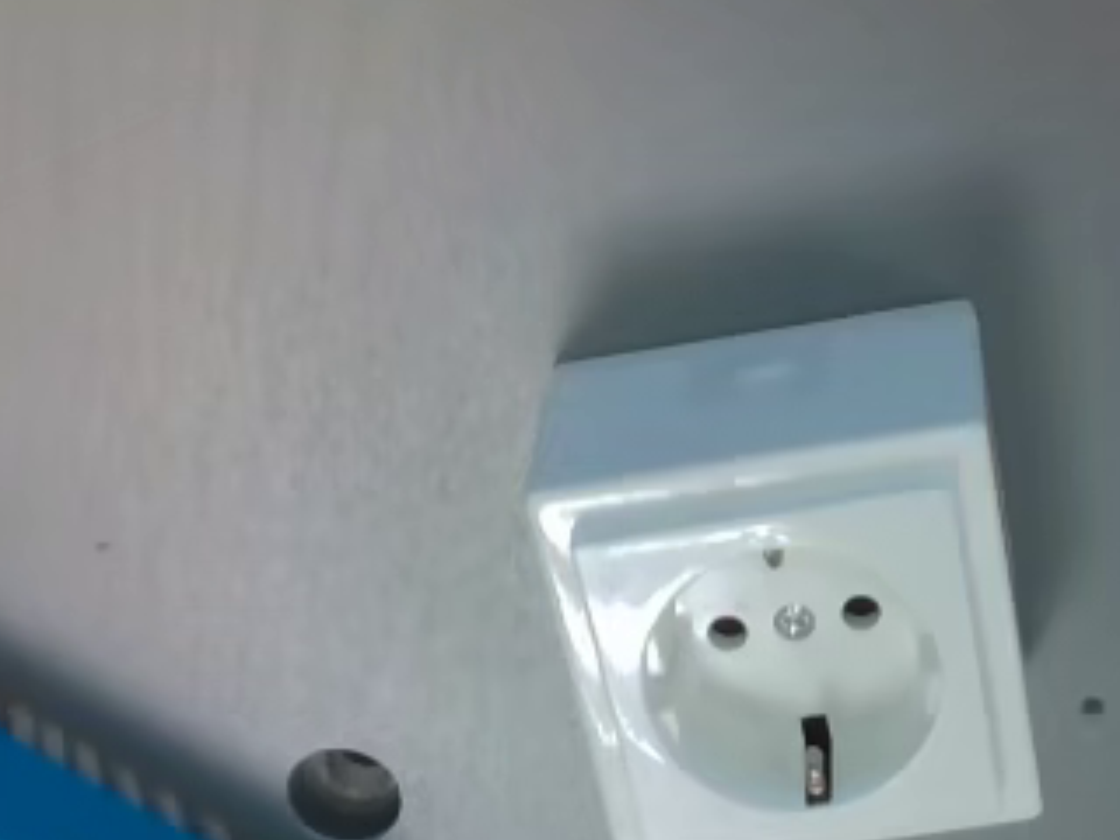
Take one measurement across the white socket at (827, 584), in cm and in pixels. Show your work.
True span ≈ 5.9 cm
Edges: (564, 622), (1007, 559)
Apparent span = √((1007 - 564)² + (622 - 559)²) = 447 px
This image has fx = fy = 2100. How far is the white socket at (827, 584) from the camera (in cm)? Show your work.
Distance from the camera = focal length · true span / apparent span = 2100 · 5.9 / 447 = 27.7 cm
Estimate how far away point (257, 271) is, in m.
0.307
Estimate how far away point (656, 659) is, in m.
0.283
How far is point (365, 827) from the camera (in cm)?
35.4
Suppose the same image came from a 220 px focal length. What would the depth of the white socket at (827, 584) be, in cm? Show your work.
Distance from the camera = focal length · true span / apparent span = 220 · 5.9 / 447 = 2.9 cm
